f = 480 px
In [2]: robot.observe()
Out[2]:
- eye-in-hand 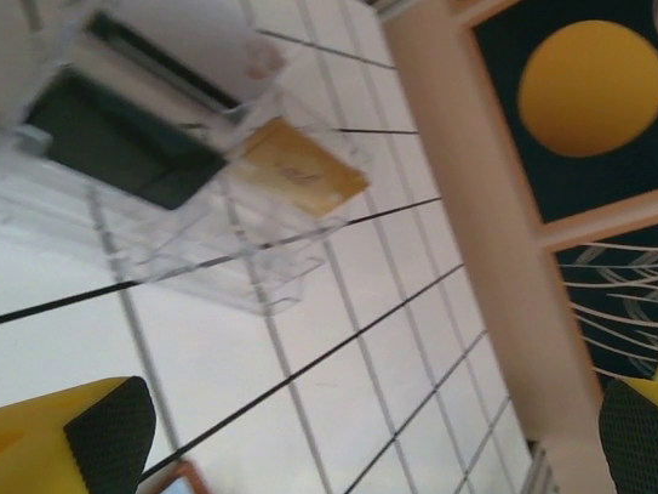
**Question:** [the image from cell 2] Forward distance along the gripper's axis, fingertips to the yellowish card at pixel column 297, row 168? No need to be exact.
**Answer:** Approximately 9 inches.

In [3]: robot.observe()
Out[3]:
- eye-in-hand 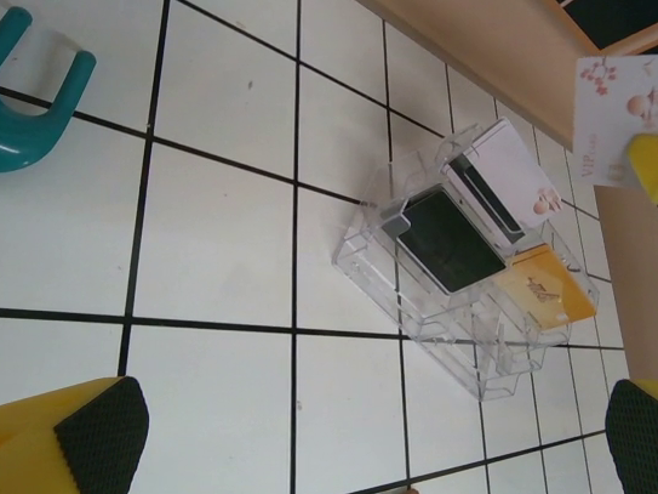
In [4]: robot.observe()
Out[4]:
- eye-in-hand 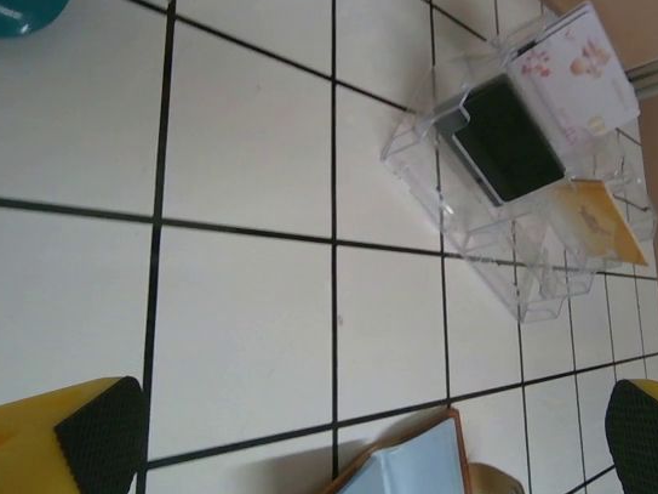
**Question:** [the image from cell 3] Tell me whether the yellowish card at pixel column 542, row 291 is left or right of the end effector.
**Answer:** Right, I think.

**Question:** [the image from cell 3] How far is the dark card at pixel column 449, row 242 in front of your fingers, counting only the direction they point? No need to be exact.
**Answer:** 9 inches forward.

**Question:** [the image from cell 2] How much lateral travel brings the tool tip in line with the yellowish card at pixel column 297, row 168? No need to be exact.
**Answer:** It comes to 2 inches left.

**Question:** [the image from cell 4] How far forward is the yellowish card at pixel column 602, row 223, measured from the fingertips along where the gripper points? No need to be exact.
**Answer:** About 10 inches.

